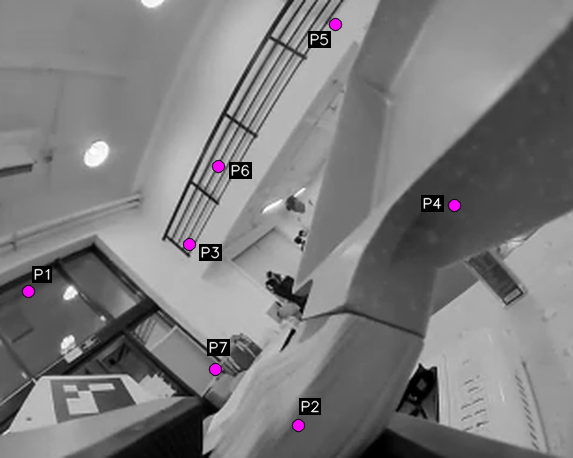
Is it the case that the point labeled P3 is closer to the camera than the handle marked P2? No
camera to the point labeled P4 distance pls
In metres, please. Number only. 0.16
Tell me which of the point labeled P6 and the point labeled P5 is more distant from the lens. point labeled P6
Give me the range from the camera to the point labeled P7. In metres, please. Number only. 4.91
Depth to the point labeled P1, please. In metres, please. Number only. 3.83
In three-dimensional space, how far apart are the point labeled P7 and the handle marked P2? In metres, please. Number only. 5.62
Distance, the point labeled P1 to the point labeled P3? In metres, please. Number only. 3.43
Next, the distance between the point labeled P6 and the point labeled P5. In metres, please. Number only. 3.22
